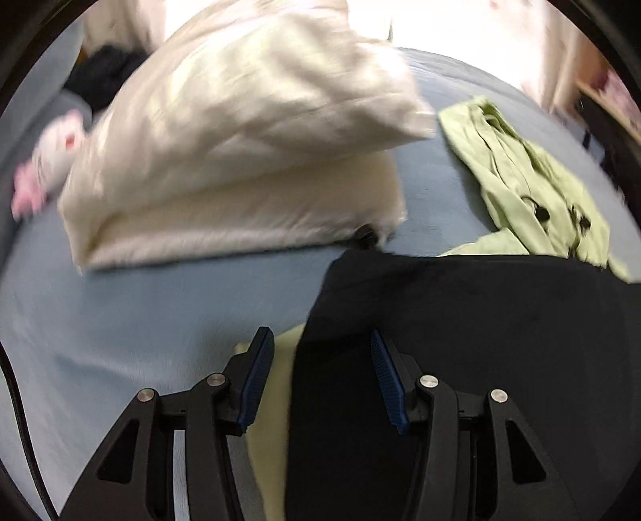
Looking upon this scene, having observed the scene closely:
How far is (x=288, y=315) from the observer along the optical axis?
0.12 meters

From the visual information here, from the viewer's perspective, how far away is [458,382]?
102 millimetres

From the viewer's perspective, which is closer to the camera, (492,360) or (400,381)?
(400,381)

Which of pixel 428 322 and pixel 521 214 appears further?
pixel 521 214

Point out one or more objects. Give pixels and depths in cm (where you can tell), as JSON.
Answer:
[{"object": "black garment", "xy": [461, 321], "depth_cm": 11.7}, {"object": "light green garment", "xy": [533, 188]}, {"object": "cream quilted coat", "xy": [240, 160]}]

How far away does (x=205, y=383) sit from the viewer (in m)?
0.07

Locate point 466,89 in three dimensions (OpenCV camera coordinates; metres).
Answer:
(0.304, -0.368, 0.329)

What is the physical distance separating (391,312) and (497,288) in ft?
0.24

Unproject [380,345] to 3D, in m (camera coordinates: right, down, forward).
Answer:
(0.027, 0.031, 0.100)

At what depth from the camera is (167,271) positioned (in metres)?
0.14

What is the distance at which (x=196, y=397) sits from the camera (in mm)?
65

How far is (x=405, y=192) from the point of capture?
16.9 centimetres

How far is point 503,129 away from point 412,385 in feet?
1.20

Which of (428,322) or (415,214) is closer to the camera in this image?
(428,322)

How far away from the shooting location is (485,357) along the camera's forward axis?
0.347 feet

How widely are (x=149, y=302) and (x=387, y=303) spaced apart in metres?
0.14

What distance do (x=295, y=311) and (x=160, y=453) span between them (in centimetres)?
9.3

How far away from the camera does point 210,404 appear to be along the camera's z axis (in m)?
0.06
